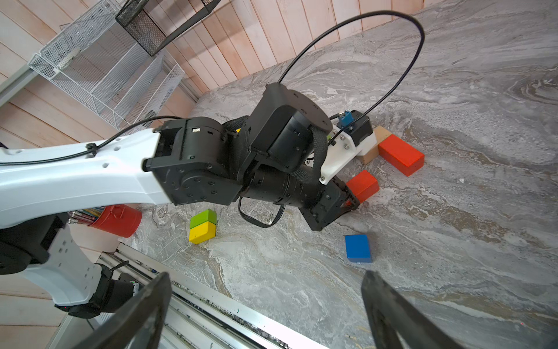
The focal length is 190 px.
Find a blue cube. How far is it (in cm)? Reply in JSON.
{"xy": [357, 248], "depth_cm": 27.7}
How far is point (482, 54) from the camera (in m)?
0.356
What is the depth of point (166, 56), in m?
0.783
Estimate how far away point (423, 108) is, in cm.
36.4
